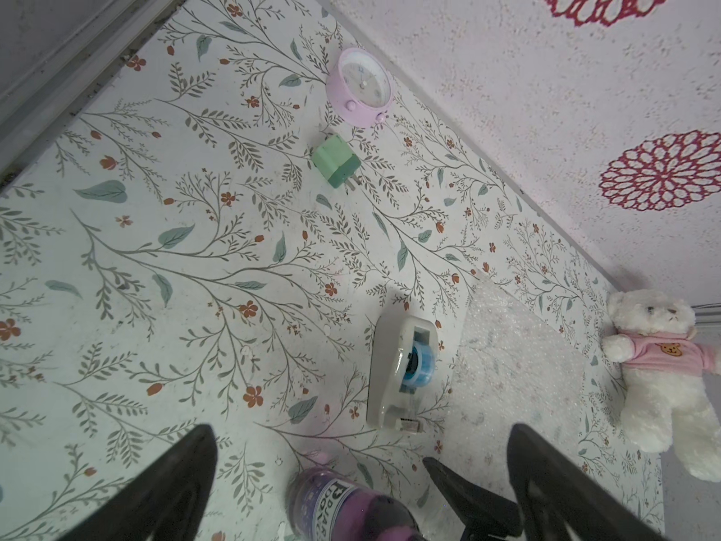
What's the camera depth reading for the spot at pixel [169, 137]?
Options: 27.9 centimetres | 51.4 centimetres
Answer: 27.9 centimetres
Check the photo: how much farther is the spot at pixel [597, 27] than the spot at pixel [27, 483]?
Options: 33.1 centimetres | 145.2 centimetres | 69.3 centimetres | 15.8 centimetres
Answer: 15.8 centimetres
how far between the spot at pixel [630, 453] and the spot at pixel [554, 158]
Options: 96.9 centimetres | 175.5 centimetres | 53.5 centimetres | 29.5 centimetres
Answer: 53.5 centimetres
So how far is the spot at pixel [597, 27] from the spot at pixel [49, 254]?
Options: 33.4 centimetres | 59.9 centimetres | 192.4 centimetres | 107.3 centimetres
Answer: 59.9 centimetres
Please report the distance between the lens and the spot at pixel [554, 158].
Options: 34.9 centimetres | 23.3 centimetres | 52.5 centimetres
Answer: 52.5 centimetres
which one closer to camera, the spot at pixel [49, 254] or the spot at pixel [445, 23]?
Options: the spot at pixel [445, 23] | the spot at pixel [49, 254]
Answer: the spot at pixel [49, 254]
